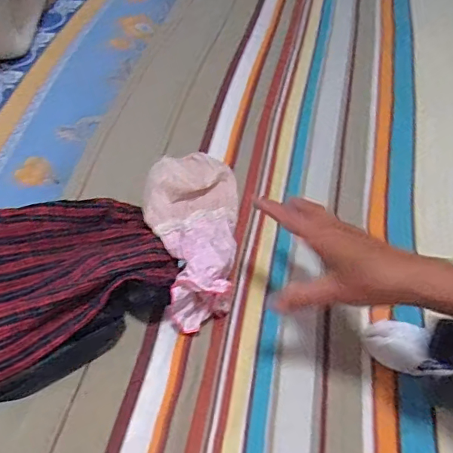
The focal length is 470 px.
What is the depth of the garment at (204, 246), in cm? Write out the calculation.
Opposite edges: (190, 153), (190, 334)
Real size ~ 21.7 cm
Apparent size = 334 - 153 = 181 px
Distance = focal length * real size / apparent size = 470 * 21.7 / 181 = 56.3 cm
